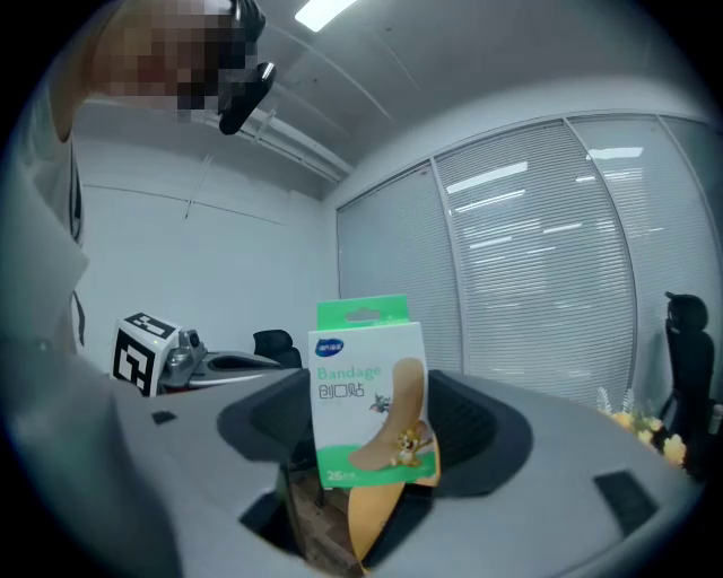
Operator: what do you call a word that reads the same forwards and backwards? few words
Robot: A palindrome
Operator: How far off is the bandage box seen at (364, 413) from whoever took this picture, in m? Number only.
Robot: 0.092
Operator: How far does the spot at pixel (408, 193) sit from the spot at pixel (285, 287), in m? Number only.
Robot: 1.281
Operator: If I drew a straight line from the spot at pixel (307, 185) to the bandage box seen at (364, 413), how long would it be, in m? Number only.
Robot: 2.175
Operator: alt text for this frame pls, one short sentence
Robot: A gripper holds up a small green and white box in an office with glass partitions.
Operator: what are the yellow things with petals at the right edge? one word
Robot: Flowers
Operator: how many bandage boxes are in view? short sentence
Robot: There is one bandage box.
